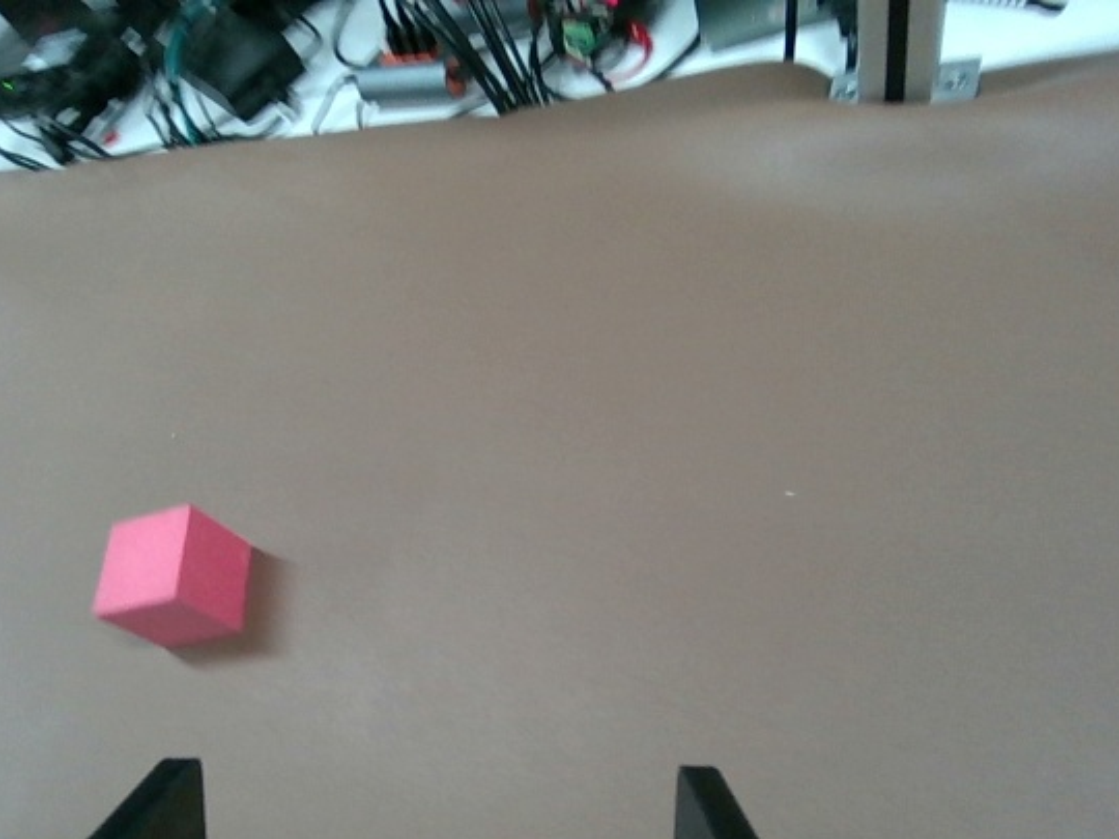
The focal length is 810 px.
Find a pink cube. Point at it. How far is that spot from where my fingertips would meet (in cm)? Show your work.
Where the fingertips would meet: at (441, 809), depth ≈ 16.4 cm
Pink cube: at (175, 579), depth ≈ 43.8 cm
Ahead = object depth - fingertip depth = 43.8 - 16.4 = 27.4 cm
Right of the fingertips ≈ -16.2 cm
Down from the fingertips ≈ -2.2 cm
Distance = sqrt(ahead^2 + right^2 + down^2) = sqrt(27.4^2 + (-16.2)^2 + (-2.2)^2) = 31.9 cm
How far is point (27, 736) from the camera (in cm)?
50.7
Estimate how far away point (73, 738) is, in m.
0.49
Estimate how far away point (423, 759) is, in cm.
40.0
